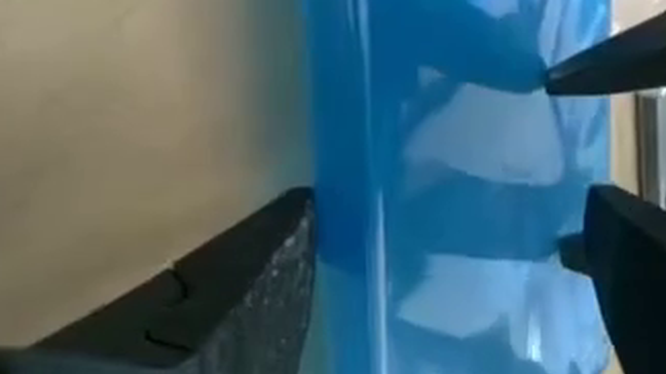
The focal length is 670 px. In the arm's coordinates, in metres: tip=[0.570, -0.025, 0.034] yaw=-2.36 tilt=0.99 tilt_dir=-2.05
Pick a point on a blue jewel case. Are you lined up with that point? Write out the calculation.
Blue jewel case: at (440, 134)
Spot straight below the gripper: (401, 207)
Error right in the picture ≈ 0.012 m
Error up in the picture ≈ 0.011 m
Picture right, in the arm's axes = (cos(yaw), sin(yaw)) = (cos(-2.36), sin(-2.36)) = (-0.710, -0.704)
Picture up, in the arm's axes = (-sin(yaw), cos(yaw)) = (0.704, -0.710)
Move = error right · picture right + error up · picture up = 0.012 · (-0.710, -0.704) + 0.011 · (0.704, -0.710) = (-0.001, -0.016) m
Target = tip + move = (0.570, -0.025) + (-0.001, -0.016) = (0.569, -0.041) m
Distance to move = √((-0.001)² + (-0.016)²) = 0.016 m
Lined up (within 0.02 m)? 0.016 < 0.02, so yes
